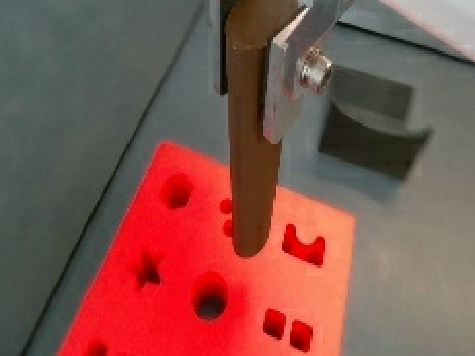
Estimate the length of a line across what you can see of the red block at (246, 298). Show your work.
Physical size ≈ 23.6 cm
Endpoints: (94, 282), (343, 309)
Apparent size = sqrt((343 - 94)^2 + (309 - 282)^2) = 250 px
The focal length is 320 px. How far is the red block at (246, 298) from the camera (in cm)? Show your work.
Depth = focal length * physical size / apparent size = 320 * 23.6 / 250 = 30.2 cm
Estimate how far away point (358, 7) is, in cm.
56.9
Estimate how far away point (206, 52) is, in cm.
54.2
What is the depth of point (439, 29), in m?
0.064
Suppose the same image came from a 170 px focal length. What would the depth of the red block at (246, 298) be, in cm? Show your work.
Depth = focal length * physical size / apparent size = 170 * 23.6 / 250 = 16.0 cm
